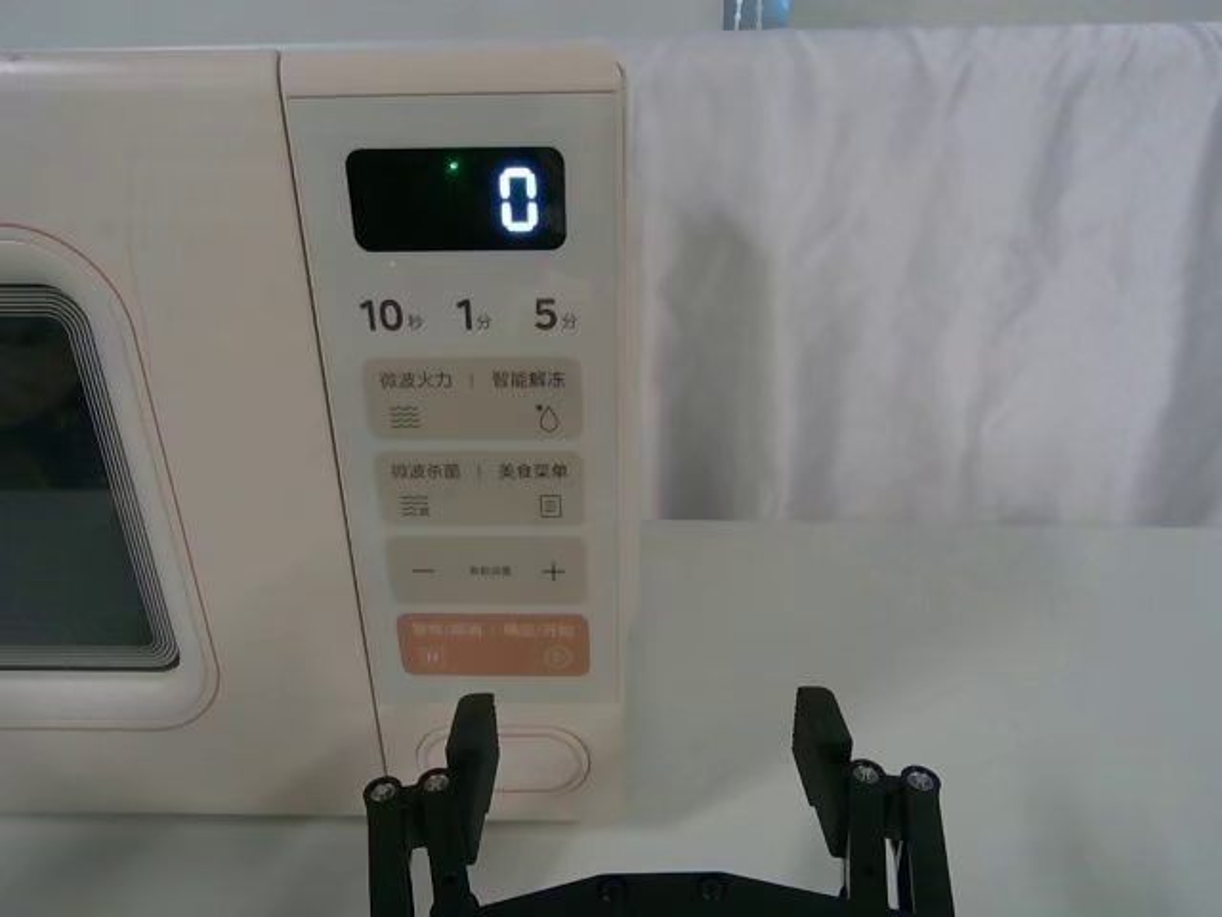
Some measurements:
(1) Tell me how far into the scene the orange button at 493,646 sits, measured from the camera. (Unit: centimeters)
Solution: 23.2cm
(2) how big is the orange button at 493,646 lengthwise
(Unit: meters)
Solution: 0.058m
